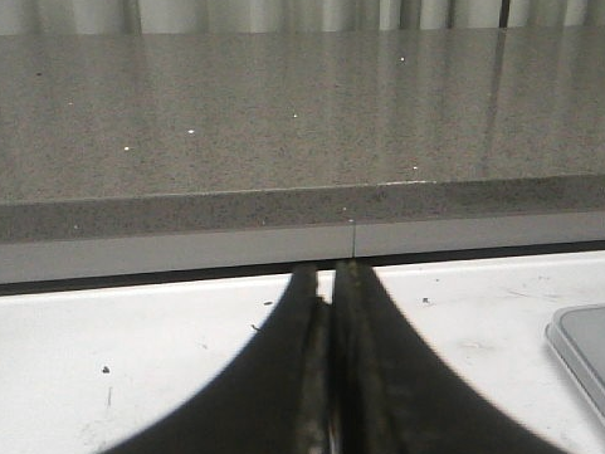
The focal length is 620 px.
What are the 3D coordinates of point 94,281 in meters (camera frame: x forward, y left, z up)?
(0.615, 0.199, -0.051)

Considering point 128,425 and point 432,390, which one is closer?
point 432,390

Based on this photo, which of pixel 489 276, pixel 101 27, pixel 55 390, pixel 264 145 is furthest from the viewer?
pixel 101 27

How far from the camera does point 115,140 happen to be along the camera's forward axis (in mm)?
684

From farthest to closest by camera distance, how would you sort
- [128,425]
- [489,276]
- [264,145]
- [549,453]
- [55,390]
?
1. [264,145]
2. [489,276]
3. [55,390]
4. [128,425]
5. [549,453]

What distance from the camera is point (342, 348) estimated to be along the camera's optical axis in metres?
0.103

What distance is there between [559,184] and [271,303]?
11.90 inches

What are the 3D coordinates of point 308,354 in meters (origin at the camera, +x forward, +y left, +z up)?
(0.090, -0.001, -0.018)

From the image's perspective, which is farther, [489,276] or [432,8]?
[432,8]

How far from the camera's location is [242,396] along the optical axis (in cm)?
7.6

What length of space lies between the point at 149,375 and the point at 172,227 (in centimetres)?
13.9

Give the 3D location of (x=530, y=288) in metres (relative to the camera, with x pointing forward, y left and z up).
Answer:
(0.592, -0.219, -0.059)

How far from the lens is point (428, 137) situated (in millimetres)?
677

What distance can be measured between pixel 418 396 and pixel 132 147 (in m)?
0.631

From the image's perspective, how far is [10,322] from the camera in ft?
1.875

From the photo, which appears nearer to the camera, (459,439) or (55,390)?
(459,439)

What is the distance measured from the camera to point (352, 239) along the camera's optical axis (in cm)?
61.4

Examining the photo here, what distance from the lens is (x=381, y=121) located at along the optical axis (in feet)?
2.367

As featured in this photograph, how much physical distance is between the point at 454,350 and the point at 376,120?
0.309 metres

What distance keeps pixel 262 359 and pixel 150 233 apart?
1.708 ft

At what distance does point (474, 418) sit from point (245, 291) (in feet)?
1.761

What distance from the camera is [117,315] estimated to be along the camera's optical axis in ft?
1.891

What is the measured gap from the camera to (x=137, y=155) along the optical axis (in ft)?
2.121
